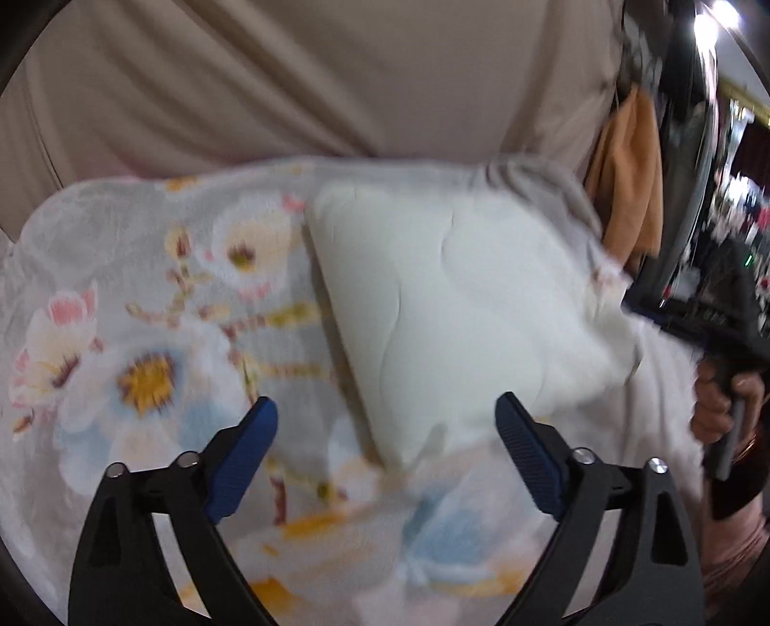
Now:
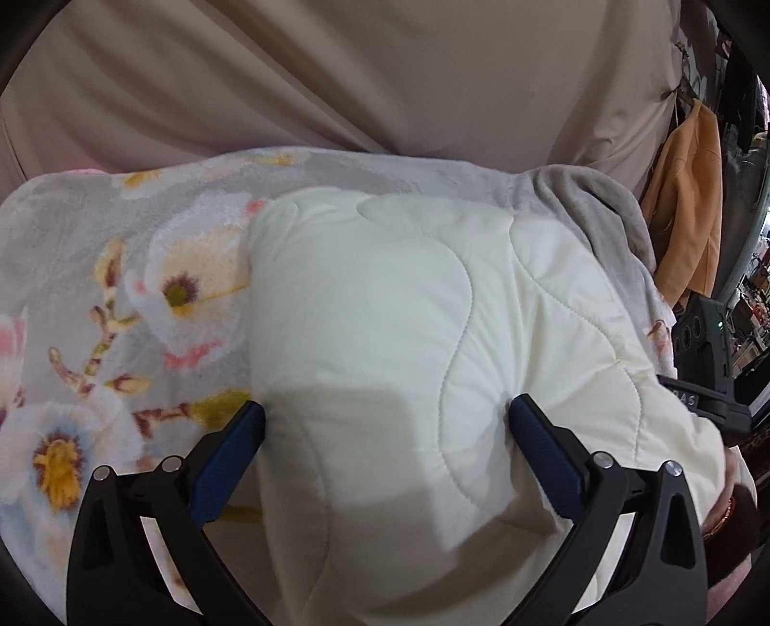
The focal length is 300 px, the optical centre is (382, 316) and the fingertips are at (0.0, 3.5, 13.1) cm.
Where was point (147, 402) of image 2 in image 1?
[230, 321]
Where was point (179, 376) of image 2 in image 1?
[252, 303]
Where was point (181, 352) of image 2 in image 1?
[250, 290]
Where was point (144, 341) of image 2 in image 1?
[219, 287]
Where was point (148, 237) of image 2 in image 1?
[210, 221]
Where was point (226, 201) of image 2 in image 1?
[264, 196]
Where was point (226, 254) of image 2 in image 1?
[273, 229]
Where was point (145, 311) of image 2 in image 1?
[215, 269]
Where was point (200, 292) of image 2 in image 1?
[257, 254]
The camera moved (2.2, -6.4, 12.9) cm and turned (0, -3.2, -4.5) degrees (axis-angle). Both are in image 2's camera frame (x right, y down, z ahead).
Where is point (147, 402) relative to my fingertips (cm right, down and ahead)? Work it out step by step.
Same point in image 1: (230, 321)
Lens distortion: too large to triangulate
Depth by eye ≈ 14.6 cm
Right of the camera ≈ -15.5 cm
Down from the camera ≈ 5.7 cm
Offset = (right, down, depth) − fingertips = (-15.5, 5.7, 14.6) − (0.0, 3.5, 13.1) = (-15.5, 2.2, 1.5) cm
Would closing now pinch that exact spot? no
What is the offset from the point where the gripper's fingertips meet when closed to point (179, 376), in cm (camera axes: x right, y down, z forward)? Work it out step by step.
Same point in image 1: (252, 303)
Lens distortion: too large to triangulate
Depth by eye ≈ 16.6 cm
Right of the camera ≈ -13.8 cm
Down from the camera ≈ 4.1 cm
Offset = (right, down, depth) − fingertips = (-13.8, 4.1, 16.6) − (0.0, 3.5, 13.1) = (-13.8, 0.6, 3.5) cm
Would closing now pinch that exact spot? no
